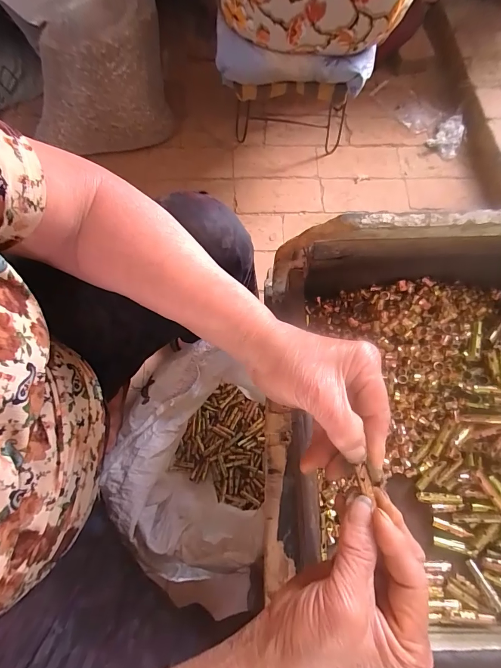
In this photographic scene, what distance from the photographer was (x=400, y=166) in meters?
1.05

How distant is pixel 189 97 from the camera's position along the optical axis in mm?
1021

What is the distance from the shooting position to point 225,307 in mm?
271

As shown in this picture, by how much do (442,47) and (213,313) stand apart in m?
1.39

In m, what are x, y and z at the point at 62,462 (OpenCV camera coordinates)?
(-0.174, 0.119, 0.321)

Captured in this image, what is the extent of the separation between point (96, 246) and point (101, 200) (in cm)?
3.9

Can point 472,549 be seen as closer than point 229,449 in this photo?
Yes

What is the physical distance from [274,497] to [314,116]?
1.11m

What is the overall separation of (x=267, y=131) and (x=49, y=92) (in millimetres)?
573

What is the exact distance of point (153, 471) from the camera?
1.602 feet

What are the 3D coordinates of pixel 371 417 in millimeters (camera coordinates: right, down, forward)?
(81, 56, 232)

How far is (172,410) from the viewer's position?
0.54m

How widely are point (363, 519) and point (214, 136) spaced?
1099mm

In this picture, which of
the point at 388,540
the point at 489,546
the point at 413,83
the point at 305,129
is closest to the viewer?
the point at 388,540

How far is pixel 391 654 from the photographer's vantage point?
19.2cm

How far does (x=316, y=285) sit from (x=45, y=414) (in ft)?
0.95

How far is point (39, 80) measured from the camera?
3.252ft

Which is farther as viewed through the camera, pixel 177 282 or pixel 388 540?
pixel 177 282

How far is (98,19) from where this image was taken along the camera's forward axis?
2.426ft

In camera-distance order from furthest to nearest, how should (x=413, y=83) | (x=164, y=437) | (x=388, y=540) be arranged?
1. (x=413, y=83)
2. (x=164, y=437)
3. (x=388, y=540)

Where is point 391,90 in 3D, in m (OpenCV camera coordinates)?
(0.456, -0.789, 1.122)

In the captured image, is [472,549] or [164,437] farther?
[164,437]

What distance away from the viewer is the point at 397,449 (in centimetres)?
34.8
